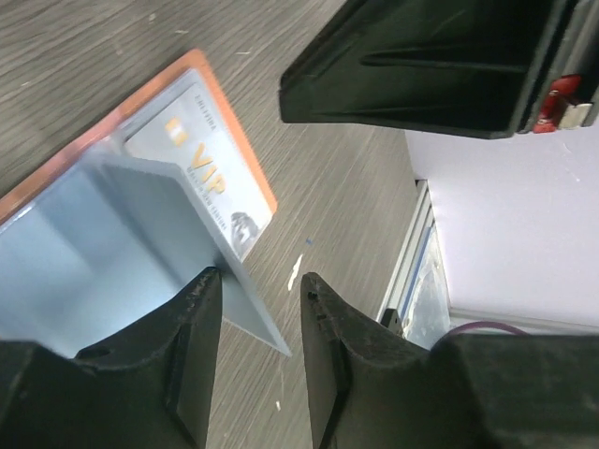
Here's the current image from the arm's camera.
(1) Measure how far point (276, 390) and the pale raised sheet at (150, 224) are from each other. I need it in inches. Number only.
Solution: 6.5
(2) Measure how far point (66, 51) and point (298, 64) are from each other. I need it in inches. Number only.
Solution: 3.4
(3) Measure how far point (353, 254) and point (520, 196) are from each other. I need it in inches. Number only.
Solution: 11.6
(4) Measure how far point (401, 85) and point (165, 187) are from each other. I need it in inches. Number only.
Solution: 3.4
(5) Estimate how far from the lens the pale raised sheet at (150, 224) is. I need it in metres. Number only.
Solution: 0.154
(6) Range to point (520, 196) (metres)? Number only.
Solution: 0.539
